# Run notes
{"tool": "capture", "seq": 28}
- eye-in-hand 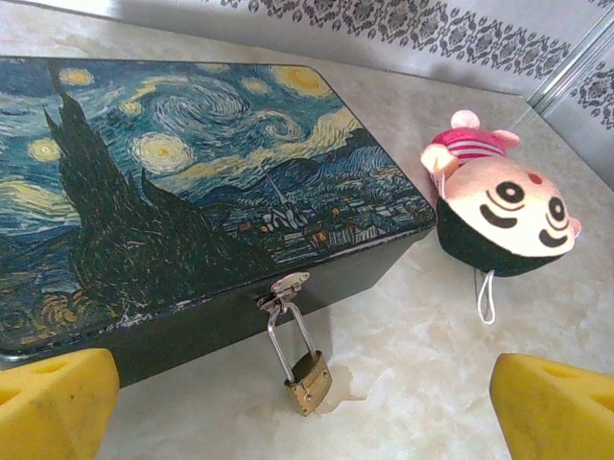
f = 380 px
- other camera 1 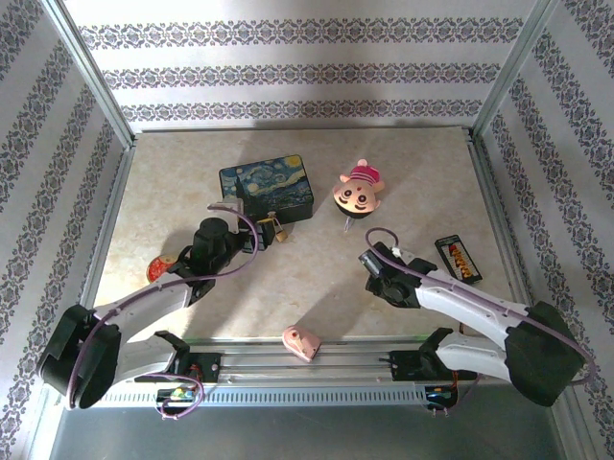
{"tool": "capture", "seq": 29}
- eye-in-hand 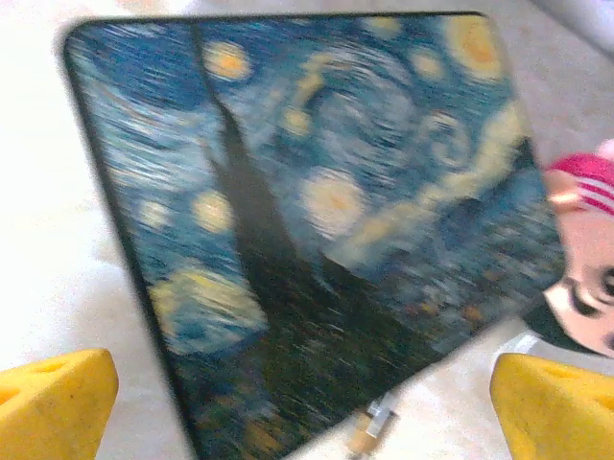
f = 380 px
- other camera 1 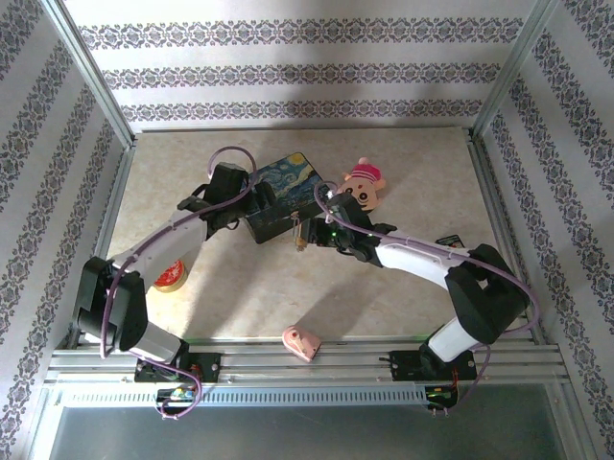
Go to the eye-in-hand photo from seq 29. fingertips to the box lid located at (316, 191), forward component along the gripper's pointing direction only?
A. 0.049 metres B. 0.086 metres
B
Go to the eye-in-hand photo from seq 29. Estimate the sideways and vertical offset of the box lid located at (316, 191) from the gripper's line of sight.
Right by 0.006 metres / up by 0.016 metres.
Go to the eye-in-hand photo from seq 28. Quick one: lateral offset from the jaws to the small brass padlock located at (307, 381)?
Right by 0.003 metres.
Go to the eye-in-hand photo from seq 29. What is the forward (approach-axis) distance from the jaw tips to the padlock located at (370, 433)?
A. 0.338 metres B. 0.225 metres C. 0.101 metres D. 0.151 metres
C
